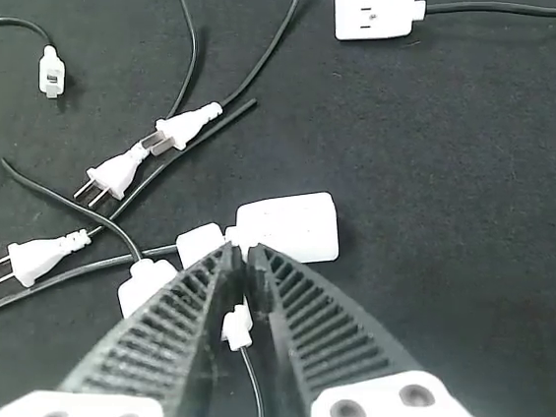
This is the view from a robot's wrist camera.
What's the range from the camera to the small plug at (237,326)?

That's 19.5 cm.

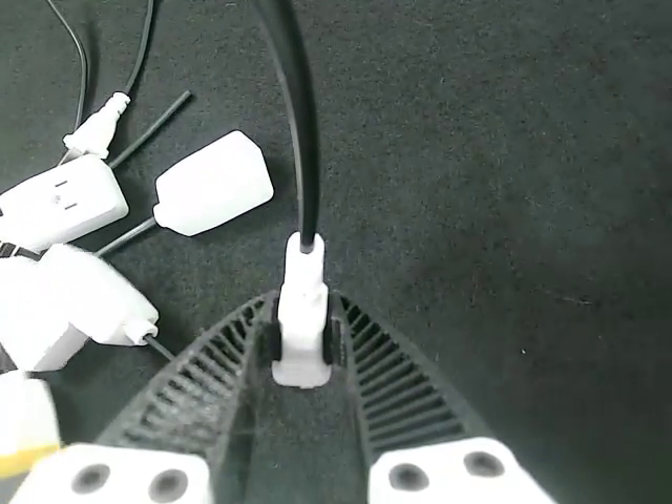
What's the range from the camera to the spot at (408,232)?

That's 19.6 cm.

